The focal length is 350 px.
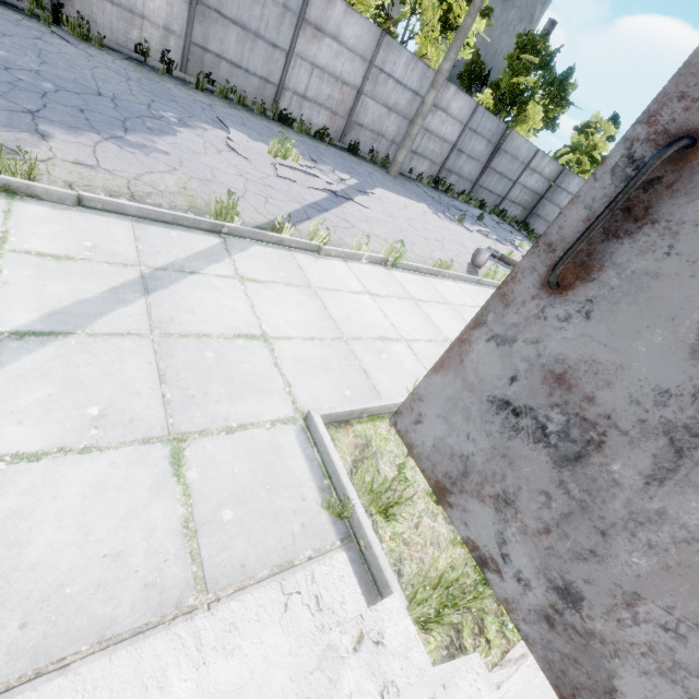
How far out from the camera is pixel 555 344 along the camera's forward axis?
41.3 inches

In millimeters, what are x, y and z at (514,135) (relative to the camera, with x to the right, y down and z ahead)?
(8374, -10806, 17688)

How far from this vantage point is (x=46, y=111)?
4.98 metres

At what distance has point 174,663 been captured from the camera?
1387 millimetres

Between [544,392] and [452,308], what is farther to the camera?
[452,308]

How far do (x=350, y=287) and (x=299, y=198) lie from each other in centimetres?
310

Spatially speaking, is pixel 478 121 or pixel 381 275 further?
pixel 478 121

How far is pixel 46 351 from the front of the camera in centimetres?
241

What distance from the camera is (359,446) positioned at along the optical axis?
3.03 m

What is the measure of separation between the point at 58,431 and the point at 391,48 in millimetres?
15531

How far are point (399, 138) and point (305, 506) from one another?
16.4 m

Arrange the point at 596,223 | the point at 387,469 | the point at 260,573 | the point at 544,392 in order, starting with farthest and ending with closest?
the point at 387,469 > the point at 260,573 > the point at 544,392 > the point at 596,223

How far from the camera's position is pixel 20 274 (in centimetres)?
277

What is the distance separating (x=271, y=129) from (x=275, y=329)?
31.6ft

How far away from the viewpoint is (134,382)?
2529 mm

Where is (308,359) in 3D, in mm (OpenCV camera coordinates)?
(-418, 106, 3568)

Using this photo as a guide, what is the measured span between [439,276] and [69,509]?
274 inches

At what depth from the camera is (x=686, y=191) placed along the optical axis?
2.69 ft

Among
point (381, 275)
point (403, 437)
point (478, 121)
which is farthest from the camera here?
point (478, 121)

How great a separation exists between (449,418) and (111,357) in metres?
2.49

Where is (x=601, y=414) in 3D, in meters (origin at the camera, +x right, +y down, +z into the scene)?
(0.69, 0.18, 0.96)

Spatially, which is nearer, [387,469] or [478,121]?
[387,469]

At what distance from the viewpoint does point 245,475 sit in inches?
94.0
